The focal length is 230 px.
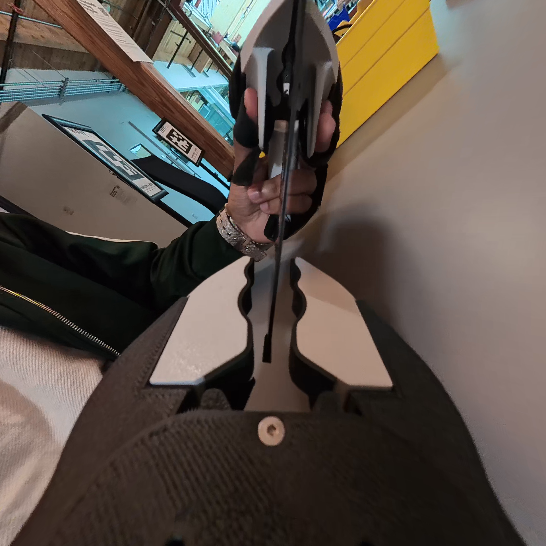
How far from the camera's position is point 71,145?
3.269 meters

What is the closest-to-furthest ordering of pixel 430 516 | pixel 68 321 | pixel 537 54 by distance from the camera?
pixel 430 516 < pixel 537 54 < pixel 68 321

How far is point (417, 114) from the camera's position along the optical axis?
0.256m

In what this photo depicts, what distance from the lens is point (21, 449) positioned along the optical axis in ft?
0.656

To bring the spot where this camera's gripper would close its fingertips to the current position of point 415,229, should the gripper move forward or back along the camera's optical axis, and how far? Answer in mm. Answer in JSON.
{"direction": "forward", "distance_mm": 26}

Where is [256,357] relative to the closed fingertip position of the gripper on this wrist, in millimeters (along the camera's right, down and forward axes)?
(-16, 89, 77)

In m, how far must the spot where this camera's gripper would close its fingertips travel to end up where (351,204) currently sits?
0.153

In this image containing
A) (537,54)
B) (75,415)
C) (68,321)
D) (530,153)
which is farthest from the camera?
(68,321)

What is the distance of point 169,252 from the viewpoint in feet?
1.144

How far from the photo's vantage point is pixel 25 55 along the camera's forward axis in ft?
9.946

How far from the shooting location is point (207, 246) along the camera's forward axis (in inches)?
12.13

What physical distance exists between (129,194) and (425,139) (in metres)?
4.370

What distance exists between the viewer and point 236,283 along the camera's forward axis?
105 mm

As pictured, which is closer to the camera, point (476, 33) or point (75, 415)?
point (75, 415)

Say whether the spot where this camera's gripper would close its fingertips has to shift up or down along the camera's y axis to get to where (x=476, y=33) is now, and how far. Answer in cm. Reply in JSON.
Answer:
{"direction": "up", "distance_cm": 26.7}

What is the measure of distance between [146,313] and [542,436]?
37.7 cm

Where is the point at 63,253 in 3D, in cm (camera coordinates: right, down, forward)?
(-28.8, -2.7, 31.5)

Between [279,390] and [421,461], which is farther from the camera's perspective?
[279,390]

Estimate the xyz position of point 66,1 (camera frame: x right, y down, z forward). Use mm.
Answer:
(-1092, -1437, 1213)

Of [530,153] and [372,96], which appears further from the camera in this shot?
[372,96]

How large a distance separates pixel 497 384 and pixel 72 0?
2181mm

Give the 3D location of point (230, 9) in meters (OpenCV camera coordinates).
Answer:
(-0.864, -5.317, 4.622)

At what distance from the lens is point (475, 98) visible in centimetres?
20.3

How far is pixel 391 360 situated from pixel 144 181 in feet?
3.119

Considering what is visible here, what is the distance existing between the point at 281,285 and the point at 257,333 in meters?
0.060

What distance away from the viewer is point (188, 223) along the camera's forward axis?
0.866m

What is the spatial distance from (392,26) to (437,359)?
0.384 meters
